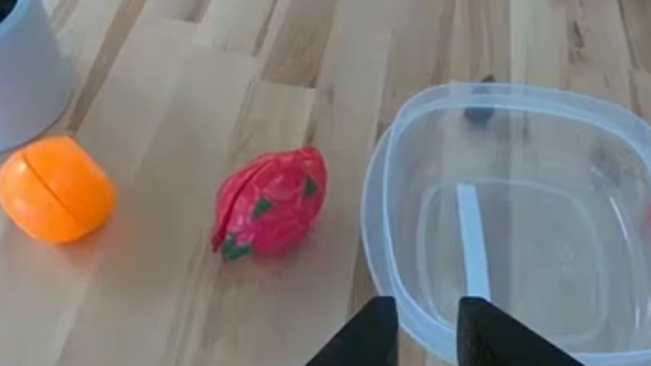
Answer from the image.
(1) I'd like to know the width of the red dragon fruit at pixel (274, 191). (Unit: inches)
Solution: I'd say 2.1 inches.
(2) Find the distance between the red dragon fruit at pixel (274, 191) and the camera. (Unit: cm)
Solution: About 30.3 centimeters.
